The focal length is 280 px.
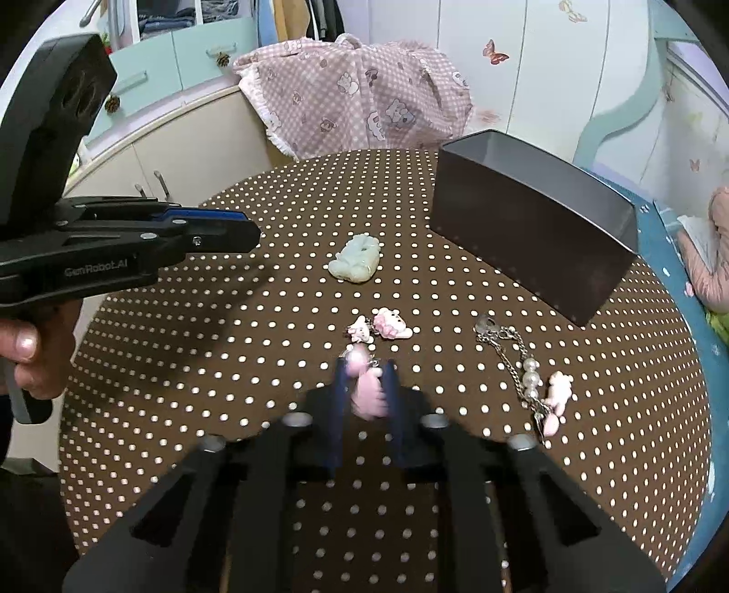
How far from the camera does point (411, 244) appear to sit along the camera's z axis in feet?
0.652

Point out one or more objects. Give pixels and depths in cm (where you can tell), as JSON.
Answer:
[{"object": "dark box", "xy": [533, 228], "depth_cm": 14.3}, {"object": "chain", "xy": [529, 370]}, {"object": "jade pendant", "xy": [356, 262], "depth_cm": 17.6}, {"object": "pink charm", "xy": [369, 397], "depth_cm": 11.2}]

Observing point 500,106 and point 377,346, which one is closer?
point 377,346

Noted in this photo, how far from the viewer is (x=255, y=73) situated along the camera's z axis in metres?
0.676

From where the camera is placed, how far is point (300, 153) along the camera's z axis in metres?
0.826

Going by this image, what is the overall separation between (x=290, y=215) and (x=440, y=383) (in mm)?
178

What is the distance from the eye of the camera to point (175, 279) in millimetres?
185

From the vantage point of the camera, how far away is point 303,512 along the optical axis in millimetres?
94

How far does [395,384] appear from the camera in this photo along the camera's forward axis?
0.314 feet

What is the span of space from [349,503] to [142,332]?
17.3 cm

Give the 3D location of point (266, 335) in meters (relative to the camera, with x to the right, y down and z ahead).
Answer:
(-0.055, 0.022, 0.153)

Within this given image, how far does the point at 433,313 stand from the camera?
16.0cm

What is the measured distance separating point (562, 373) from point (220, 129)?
1.014 m

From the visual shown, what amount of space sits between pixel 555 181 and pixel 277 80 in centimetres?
89.3

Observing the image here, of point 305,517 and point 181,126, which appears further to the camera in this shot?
point 181,126

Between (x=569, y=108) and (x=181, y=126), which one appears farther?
(x=569, y=108)

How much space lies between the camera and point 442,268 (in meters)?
0.182

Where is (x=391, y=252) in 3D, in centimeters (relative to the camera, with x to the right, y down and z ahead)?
(1.9, -3.1, 19.4)
